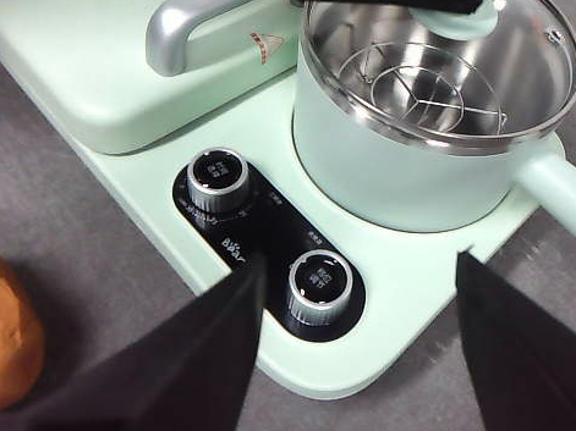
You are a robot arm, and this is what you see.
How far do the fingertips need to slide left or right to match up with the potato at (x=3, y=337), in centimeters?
Left: 17.3 cm

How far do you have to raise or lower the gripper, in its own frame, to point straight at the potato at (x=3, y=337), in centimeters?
Down: 11.3 cm

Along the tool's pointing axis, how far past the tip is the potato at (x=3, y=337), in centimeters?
11.0 cm

